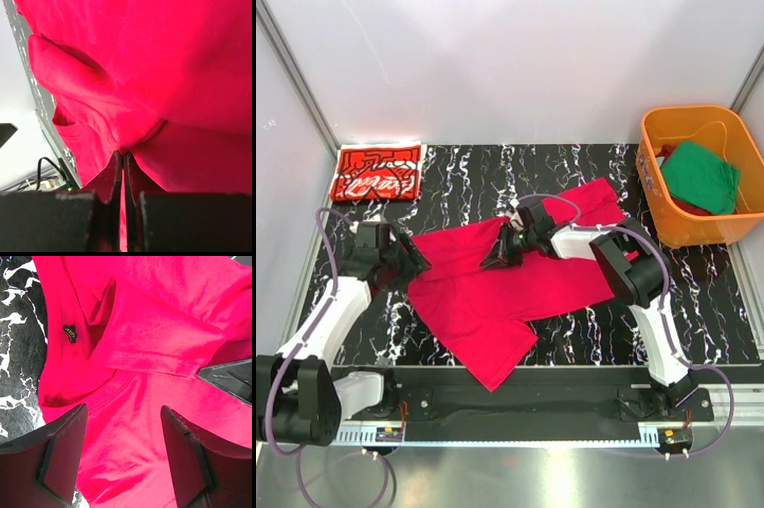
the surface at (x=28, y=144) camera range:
71.0 centimetres
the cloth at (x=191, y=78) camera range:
8.0 centimetres
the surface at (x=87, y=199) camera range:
3.3 centimetres
